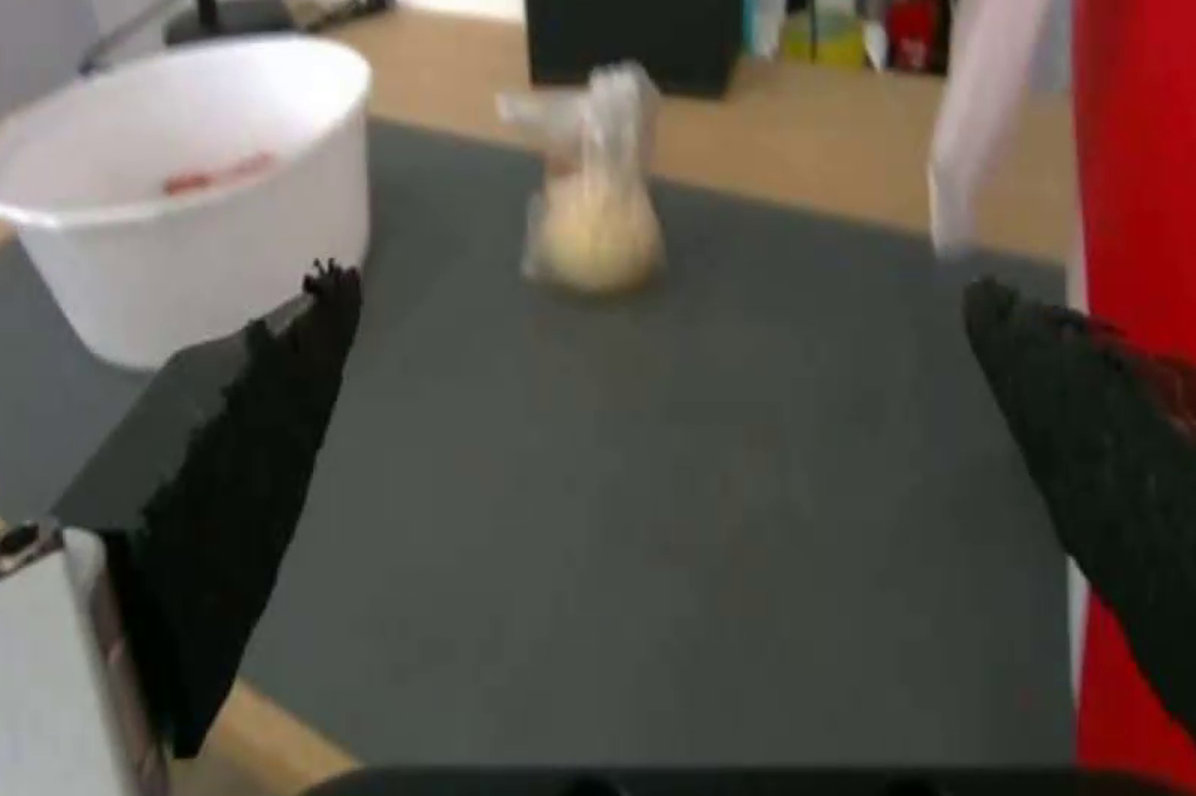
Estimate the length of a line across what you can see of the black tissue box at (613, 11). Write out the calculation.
Actual size ~ 20.1 cm
Edge pixels: (525, 7), (741, 17)
Size in pixels = sqrt((741 - 525)**2 + (17 - 7)**2) = 216 px
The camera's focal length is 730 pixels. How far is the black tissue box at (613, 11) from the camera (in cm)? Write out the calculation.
Distance = focal length * actual size / size in pixels = 730 * 20.1 / 216 = 67.9 cm
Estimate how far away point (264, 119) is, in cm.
53.7
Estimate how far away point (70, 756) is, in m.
0.055
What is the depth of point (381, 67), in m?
0.780
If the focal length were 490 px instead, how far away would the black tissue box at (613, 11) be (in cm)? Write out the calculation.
Distance = focal length * actual size / size in pixels = 490 * 20.1 / 216 = 45.6 cm
